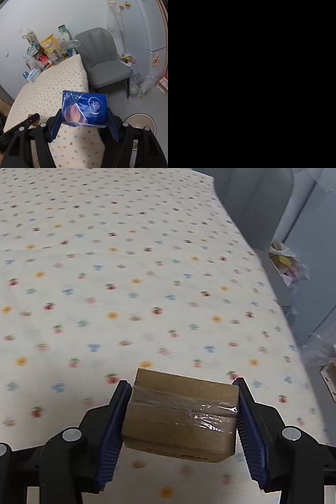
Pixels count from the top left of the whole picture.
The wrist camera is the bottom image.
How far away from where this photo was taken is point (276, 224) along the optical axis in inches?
35.11

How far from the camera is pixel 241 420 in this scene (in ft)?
0.332

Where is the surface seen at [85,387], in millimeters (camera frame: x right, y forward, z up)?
(-55, 163, -34)

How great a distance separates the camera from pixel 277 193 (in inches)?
32.18

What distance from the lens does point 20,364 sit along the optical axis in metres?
0.158

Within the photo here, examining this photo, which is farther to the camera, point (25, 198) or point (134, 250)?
point (25, 198)

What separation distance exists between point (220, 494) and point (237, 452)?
3.2cm

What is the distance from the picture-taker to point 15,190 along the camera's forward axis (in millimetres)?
298

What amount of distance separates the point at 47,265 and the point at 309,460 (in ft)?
0.796

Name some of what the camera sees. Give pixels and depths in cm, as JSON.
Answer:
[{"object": "taped cardboard box", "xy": [180, 414], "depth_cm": 10.2}, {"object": "worktop", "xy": [11, 270], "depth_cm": 20.5}]

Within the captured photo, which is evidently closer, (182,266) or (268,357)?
(268,357)

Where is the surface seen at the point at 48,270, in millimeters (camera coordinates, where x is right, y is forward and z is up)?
(-111, 216, 59)

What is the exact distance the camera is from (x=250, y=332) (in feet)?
0.754

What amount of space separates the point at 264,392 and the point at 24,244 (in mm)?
270

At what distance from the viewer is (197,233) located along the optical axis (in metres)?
0.320

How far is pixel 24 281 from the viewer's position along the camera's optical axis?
0.661ft

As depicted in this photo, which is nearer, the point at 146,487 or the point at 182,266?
the point at 146,487

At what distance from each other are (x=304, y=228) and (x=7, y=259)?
50.70 inches
